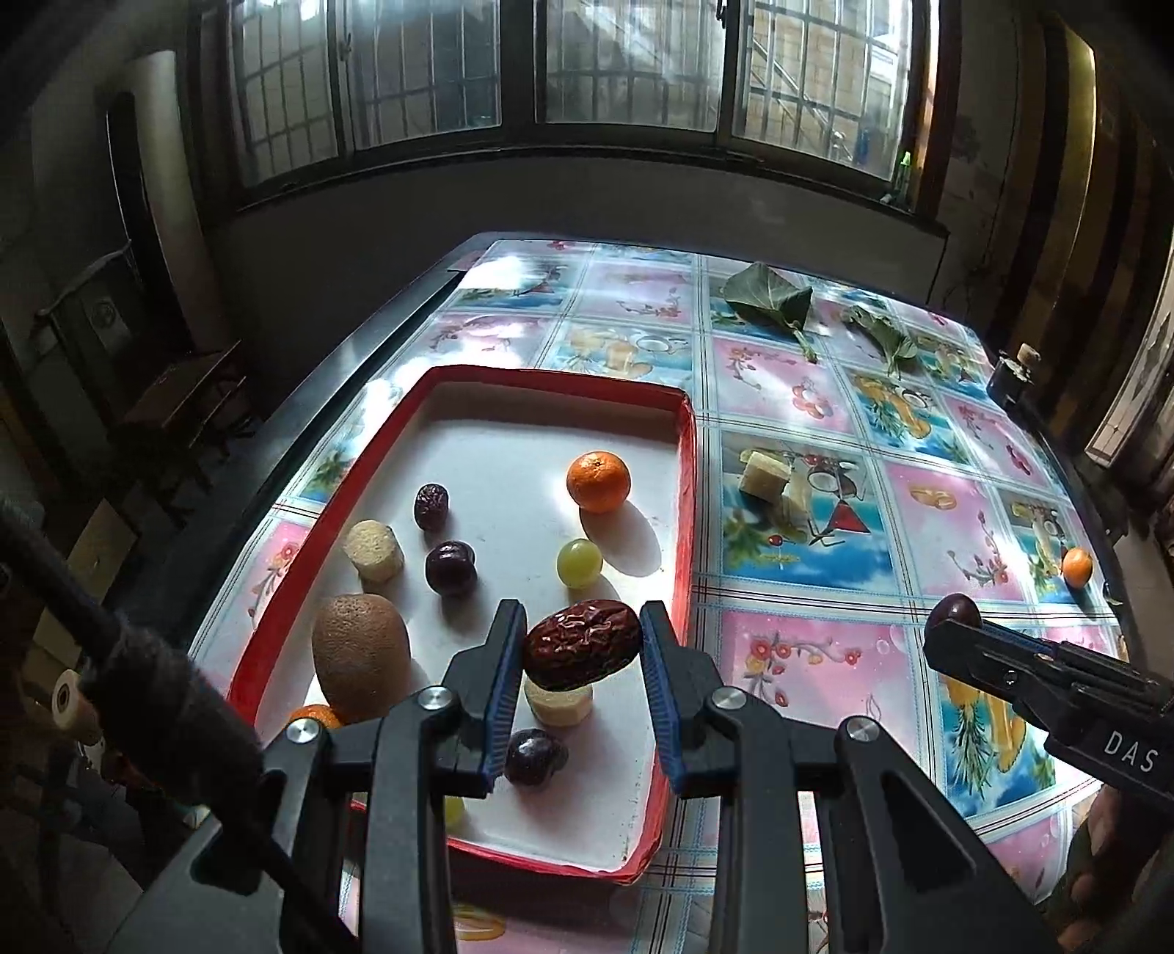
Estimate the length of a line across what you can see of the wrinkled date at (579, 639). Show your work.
Physical size ≈ 2.0 cm
Endpoints: (565, 608), (597, 679)
Size in the image = √((597 - 565)² + (679 - 608)²) = 78 px
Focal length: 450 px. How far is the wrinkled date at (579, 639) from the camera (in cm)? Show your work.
Depth = focal length × physical size / size in the image = 450 × 2.0 / 78 = 11.5 cm
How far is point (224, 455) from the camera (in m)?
1.365
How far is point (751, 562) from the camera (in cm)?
25.0
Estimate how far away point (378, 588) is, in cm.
23.2
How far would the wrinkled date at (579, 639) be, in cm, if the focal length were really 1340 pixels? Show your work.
Depth = focal length × physical size / size in the image = 1340 × 2.0 / 78 = 34.4 cm
